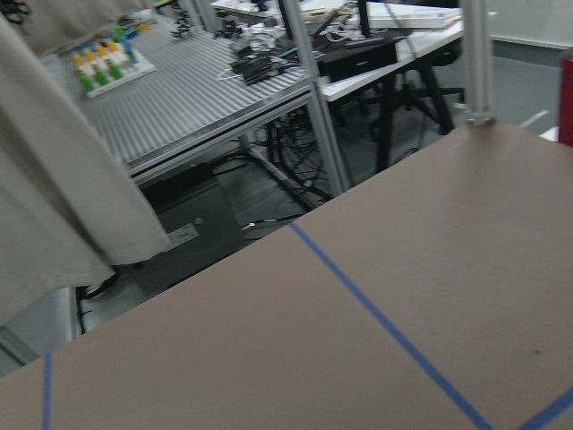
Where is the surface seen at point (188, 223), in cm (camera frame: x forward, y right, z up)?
(136.7, -32.3, -2.2)

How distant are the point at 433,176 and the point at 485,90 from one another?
0.17 m

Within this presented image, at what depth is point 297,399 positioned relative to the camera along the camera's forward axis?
17.00 inches

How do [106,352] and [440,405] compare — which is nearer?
[440,405]

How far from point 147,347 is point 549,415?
45.2 centimetres

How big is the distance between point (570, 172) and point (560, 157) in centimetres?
3.9

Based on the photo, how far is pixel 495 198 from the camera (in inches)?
22.41

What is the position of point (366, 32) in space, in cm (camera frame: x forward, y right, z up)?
(136.6, 26.3, 60.5)

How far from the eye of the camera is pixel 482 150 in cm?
65.8

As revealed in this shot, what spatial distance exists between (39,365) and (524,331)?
0.61 metres

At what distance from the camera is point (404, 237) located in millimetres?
563

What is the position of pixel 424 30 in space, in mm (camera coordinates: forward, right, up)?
(1453, 484, 654)

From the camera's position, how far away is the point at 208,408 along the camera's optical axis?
17.83 inches

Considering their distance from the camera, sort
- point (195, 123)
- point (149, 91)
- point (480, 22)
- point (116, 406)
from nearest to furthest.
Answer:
1. point (116, 406)
2. point (480, 22)
3. point (195, 123)
4. point (149, 91)

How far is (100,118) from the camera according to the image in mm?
1366

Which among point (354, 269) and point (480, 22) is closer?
point (354, 269)

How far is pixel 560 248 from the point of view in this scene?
0.48 meters

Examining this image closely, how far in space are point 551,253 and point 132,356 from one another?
52.8cm

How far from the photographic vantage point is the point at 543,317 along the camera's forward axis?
0.42 m

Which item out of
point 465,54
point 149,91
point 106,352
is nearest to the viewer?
point 106,352

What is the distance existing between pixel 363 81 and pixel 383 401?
1.09 metres

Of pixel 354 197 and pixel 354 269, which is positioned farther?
pixel 354 197

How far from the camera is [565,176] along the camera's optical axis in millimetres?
562
